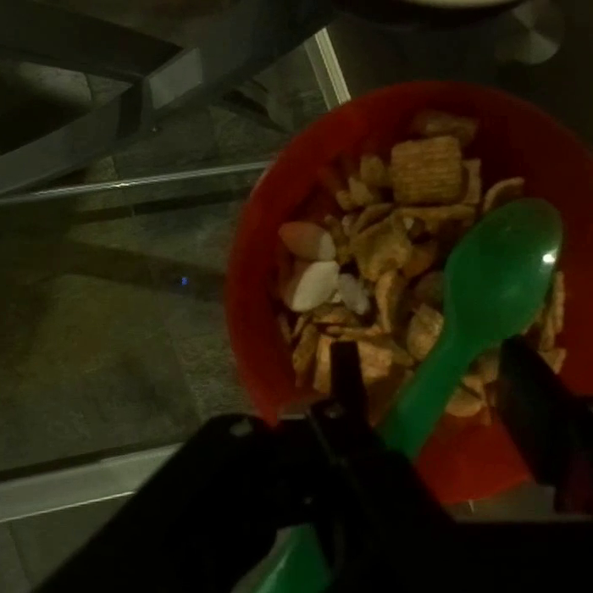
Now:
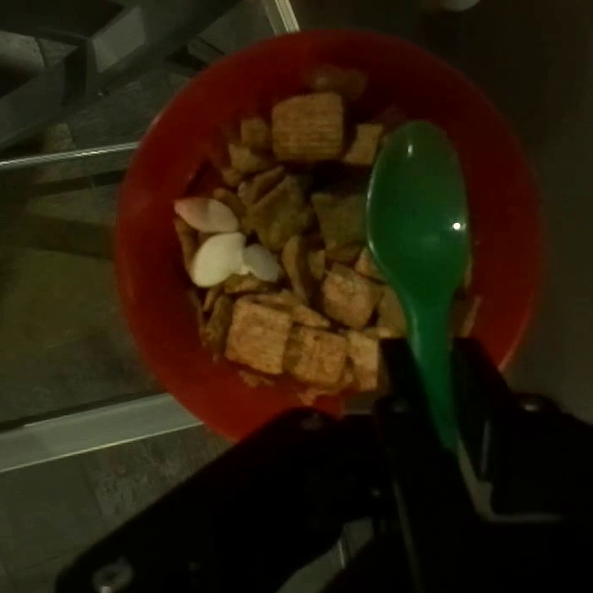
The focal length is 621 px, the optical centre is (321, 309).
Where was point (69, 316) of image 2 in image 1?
[105, 341]
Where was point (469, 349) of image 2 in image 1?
moved
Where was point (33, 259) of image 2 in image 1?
[73, 285]
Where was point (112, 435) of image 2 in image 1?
hidden
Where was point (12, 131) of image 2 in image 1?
[64, 163]
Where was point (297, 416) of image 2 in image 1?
on the gripper
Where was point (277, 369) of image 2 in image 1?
hidden
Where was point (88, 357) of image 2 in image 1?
[122, 382]
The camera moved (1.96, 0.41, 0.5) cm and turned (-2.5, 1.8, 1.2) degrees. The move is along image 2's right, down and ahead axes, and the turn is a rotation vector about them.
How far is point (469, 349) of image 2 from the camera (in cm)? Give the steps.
Match in image 1: it moved, so can't triangulate
Depth ≈ 15.9 cm
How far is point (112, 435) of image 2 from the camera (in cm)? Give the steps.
Match in image 1: hidden, so can't triangulate
Depth ≈ 22.8 cm
